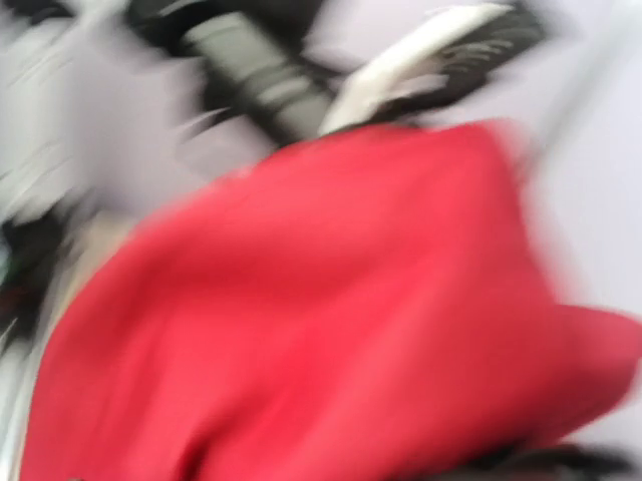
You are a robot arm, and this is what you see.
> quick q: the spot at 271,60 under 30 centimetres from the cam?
yep
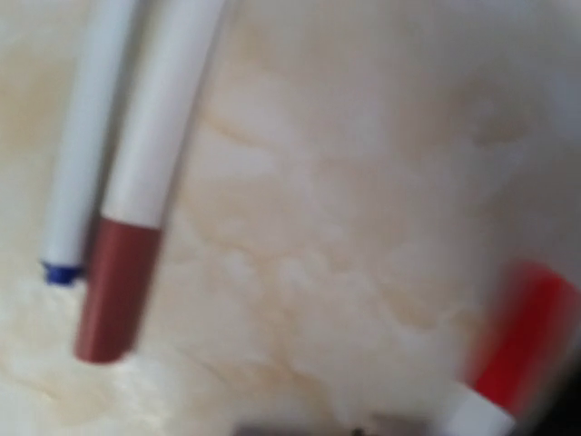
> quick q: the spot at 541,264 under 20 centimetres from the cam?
yep
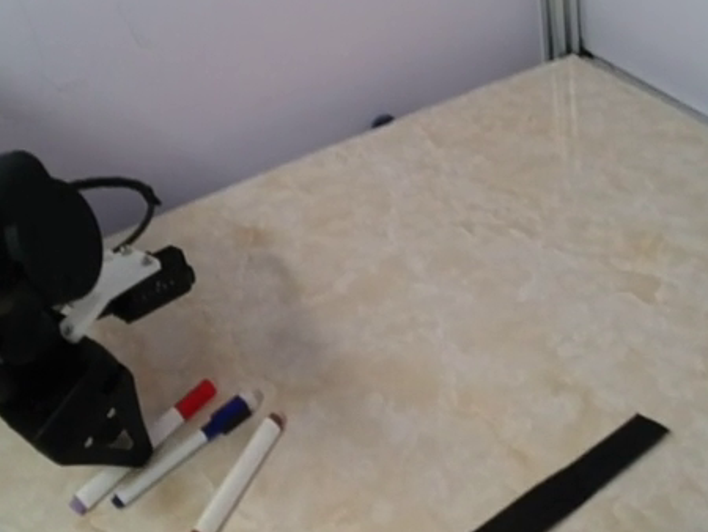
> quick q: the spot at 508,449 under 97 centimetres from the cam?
yep
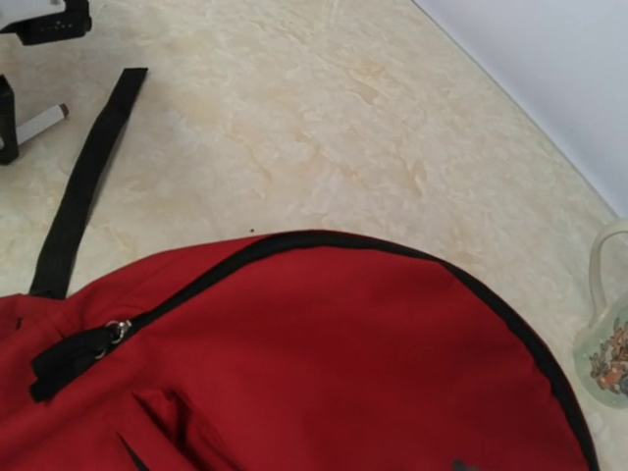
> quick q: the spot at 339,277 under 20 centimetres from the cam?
nope
